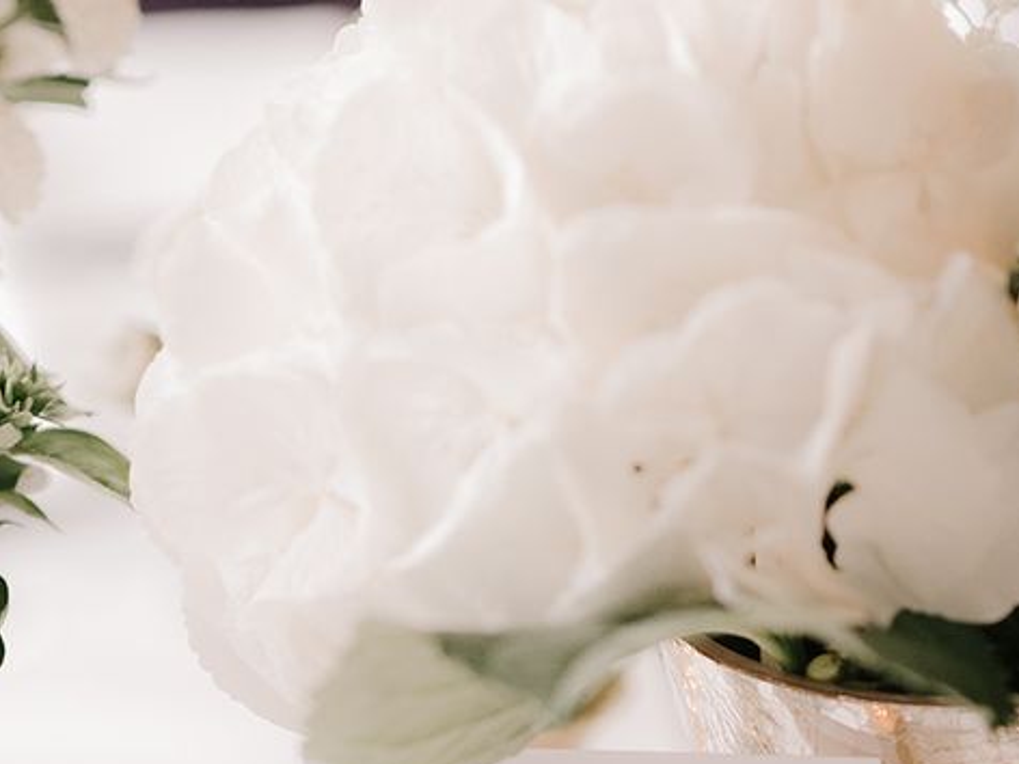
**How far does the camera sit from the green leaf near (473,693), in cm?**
58.1 centimetres.

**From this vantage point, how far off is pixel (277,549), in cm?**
60.0 centimetres.

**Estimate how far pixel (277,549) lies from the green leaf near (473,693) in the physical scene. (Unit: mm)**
49 millimetres.

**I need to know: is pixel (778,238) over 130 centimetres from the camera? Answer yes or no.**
No.

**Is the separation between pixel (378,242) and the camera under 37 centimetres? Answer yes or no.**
No.

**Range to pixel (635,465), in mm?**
560 millimetres.

